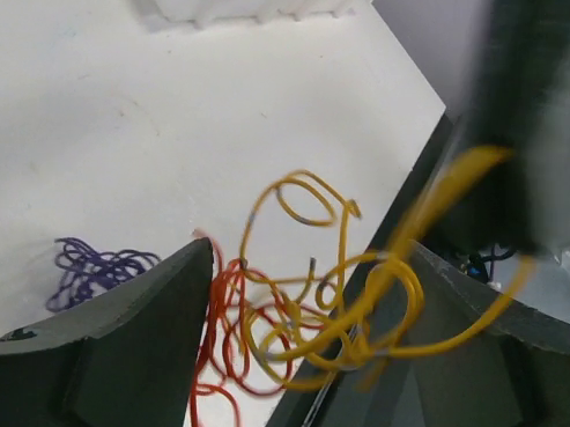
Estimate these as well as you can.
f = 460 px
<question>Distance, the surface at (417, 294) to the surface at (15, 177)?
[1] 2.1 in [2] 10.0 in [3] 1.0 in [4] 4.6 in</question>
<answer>2</answer>
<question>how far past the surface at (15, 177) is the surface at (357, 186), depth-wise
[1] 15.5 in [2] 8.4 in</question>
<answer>2</answer>
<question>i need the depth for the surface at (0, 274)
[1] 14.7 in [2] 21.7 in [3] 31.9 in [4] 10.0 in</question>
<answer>4</answer>
